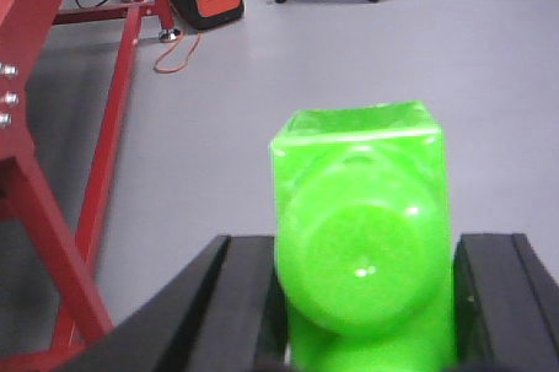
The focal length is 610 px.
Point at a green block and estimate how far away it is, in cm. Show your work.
Position in the image: (360, 204)
Endpoints: (276, 270), (452, 258)
Apparent span = √((452 - 276)² + (270 - 258)²) = 176 px
Actual span ≈ 2.8 cm
Distance from the camera = focal length × actual span / apparent span = 610 × 2.8 / 176 = 9.7 cm
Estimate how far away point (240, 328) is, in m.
0.09
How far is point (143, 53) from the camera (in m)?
2.20
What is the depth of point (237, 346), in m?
0.09
